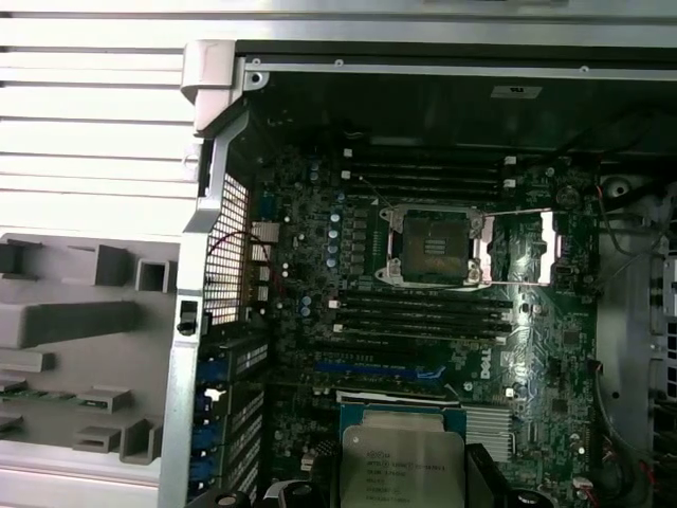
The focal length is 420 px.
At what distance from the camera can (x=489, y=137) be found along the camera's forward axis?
335mm

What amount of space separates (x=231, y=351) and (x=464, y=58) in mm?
225

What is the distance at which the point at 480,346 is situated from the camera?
13.80 inches

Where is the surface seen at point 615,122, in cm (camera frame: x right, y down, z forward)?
(19.0, -9.4, 28.3)

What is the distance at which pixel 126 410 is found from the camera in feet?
1.290

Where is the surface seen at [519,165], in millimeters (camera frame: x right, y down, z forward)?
(156, -81, 356)

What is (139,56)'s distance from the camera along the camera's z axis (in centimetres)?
42.1

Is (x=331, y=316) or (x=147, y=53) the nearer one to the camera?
(x=331, y=316)

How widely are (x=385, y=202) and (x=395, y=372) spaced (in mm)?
146

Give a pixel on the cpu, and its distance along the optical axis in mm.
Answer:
(402, 466), 142 mm

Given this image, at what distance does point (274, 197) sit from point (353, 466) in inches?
10.77

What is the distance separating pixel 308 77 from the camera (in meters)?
0.246

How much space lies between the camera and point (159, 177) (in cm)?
40.9

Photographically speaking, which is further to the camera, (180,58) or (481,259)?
(180,58)

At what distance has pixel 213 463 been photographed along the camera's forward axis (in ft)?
0.828

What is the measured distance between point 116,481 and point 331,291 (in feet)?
0.912

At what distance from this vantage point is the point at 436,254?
1.179ft

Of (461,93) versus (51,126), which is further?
(51,126)
